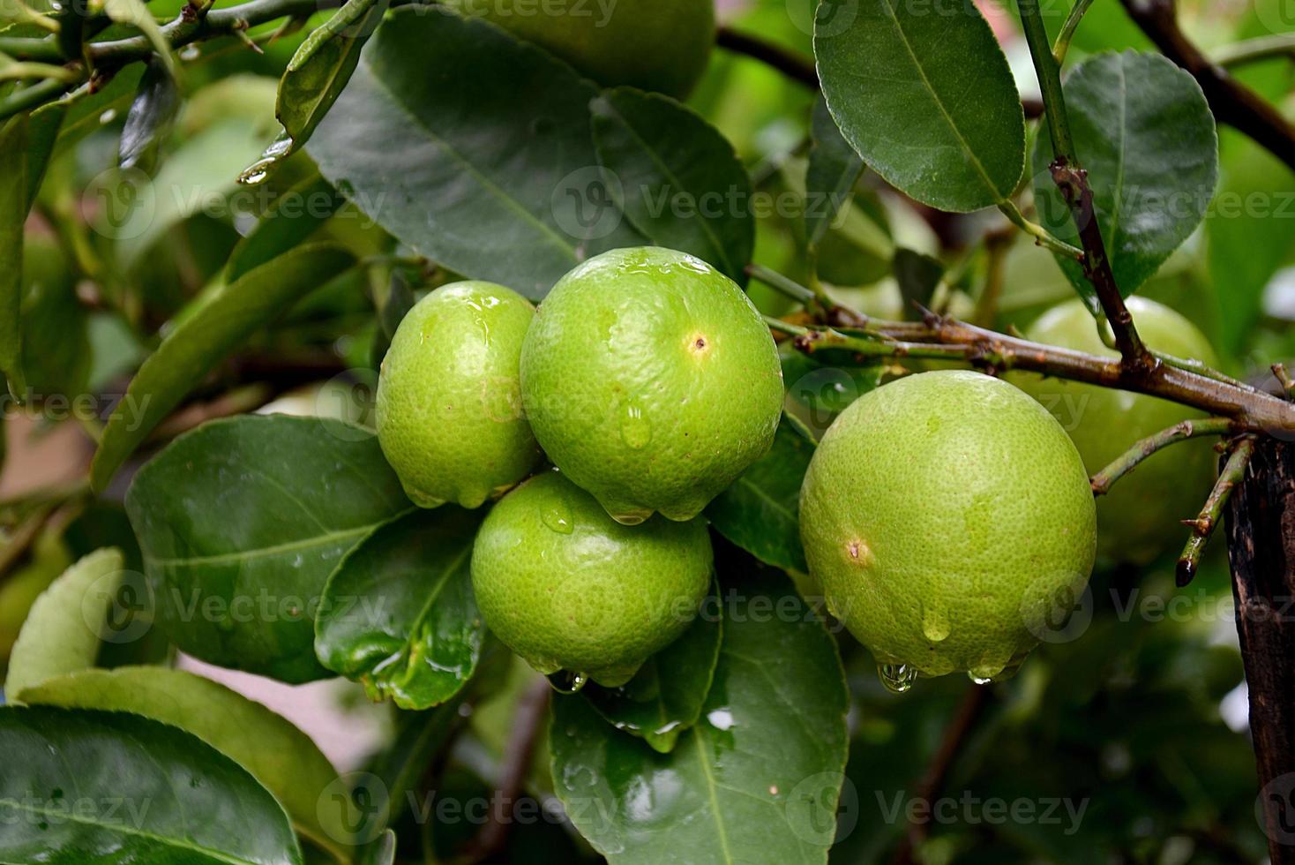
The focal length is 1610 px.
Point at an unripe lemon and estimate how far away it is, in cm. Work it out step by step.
Location: (948, 523)
Edges: (915, 376), (984, 679)
Span in the image = √((984 - 915)² + (679 - 376)²) = 311 px
True span ≈ 5.2 cm
Depth = focal length · true span / span in the image = 1610 · 5.2 / 311 = 26.9 cm
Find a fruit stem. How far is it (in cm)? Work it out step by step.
Location: (1212, 510)
Edges: (1178, 584), (1250, 435)
Span in the image = √((1250 - 1178)² + (584 - 435)²) = 165 px
True span ≈ 2.7 cm
Depth = focal length · true span / span in the image = 1610 · 2.7 / 165 = 26.3 cm
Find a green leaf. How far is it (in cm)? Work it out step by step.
Location: (255, 532)
Edges: (180, 646), (333, 421)
Span in the image = √((333 - 180)² + (646 - 421)²) = 272 px
True span ≈ 5.5 cm
Depth = focal length · true span / span in the image = 1610 · 5.5 / 272 = 32.6 cm
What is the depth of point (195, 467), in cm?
33.0
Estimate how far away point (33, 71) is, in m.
0.28
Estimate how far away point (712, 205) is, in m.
0.33
